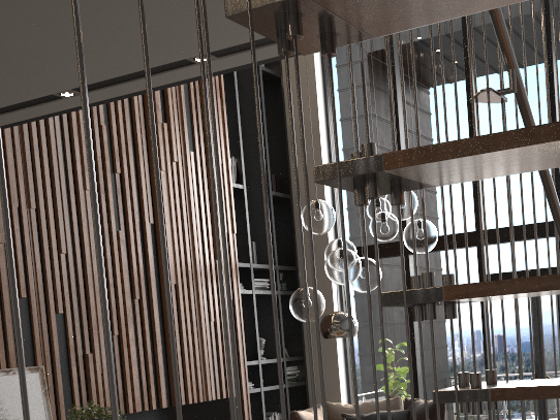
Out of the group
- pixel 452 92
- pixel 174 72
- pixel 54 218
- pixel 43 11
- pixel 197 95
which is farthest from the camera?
pixel 452 92

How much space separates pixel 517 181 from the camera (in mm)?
9533

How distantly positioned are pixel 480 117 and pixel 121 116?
388 cm

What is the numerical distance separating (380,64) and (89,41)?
7.14 meters

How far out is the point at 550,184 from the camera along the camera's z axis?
2538 millimetres

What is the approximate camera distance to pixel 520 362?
7.58 feet

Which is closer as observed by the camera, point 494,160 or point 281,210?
point 494,160

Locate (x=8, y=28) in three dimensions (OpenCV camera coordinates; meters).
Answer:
(-0.94, -0.61, 3.47)

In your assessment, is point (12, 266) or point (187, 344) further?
point (187, 344)

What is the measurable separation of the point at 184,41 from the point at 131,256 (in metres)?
4.33

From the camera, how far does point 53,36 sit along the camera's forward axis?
3579 mm

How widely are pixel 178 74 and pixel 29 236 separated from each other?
10.6 ft

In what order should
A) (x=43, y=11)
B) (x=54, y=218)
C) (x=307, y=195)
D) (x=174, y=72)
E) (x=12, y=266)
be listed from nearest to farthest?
(x=12, y=266) → (x=307, y=195) → (x=43, y=11) → (x=174, y=72) → (x=54, y=218)

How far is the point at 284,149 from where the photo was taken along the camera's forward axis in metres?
10.7

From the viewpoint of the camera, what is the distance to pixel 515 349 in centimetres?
2671

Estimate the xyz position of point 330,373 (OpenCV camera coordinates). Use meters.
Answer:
(0.56, 1.83, 10.17)

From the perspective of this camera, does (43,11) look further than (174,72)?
No

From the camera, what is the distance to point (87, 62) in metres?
3.89

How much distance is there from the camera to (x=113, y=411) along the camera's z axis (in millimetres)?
1001

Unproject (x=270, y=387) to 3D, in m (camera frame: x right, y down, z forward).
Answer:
(-0.12, 1.89, 9.63)

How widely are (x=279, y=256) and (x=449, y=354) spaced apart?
7.53ft

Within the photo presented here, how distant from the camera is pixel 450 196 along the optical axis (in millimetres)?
2149

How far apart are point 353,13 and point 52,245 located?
19.3 feet
